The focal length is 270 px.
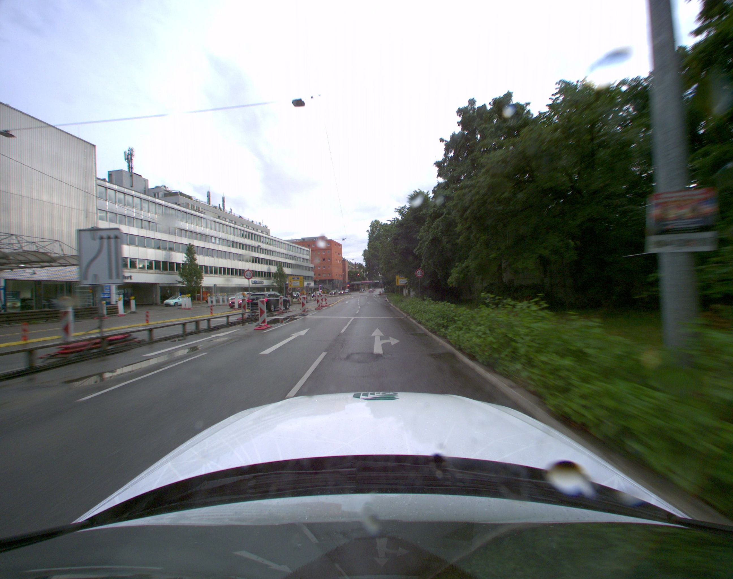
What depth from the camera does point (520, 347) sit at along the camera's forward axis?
4155mm

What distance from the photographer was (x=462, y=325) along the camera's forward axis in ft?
24.1

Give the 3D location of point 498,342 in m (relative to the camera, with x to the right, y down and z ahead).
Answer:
(2.76, 1.18, 5.97)

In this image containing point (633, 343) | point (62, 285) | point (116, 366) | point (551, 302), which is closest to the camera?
point (633, 343)

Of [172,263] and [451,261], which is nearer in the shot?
[451,261]

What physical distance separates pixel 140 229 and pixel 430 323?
5568cm

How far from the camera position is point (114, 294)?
26.7 meters

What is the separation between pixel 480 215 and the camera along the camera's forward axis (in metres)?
8.40

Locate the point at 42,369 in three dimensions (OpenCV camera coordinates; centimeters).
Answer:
(-722, 176, 602)

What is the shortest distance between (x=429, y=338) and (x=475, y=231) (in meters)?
3.80

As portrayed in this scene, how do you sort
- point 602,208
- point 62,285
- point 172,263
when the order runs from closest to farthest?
1. point 602,208
2. point 62,285
3. point 172,263

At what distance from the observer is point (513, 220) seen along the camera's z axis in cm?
886

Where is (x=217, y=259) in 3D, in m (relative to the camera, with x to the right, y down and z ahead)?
(-32.15, -5.75, 57.15)

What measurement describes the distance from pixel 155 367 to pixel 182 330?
17.6 ft

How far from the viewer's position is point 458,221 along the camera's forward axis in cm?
948

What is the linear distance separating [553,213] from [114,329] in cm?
1965

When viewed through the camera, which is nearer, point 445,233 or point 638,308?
point 638,308

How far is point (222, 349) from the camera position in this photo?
7511 millimetres

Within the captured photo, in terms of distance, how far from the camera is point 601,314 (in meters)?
9.56

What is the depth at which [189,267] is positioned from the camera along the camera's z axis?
46.0 meters

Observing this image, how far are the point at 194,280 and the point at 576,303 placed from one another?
51612 mm

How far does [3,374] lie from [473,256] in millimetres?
12270

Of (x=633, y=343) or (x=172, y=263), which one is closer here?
(x=633, y=343)
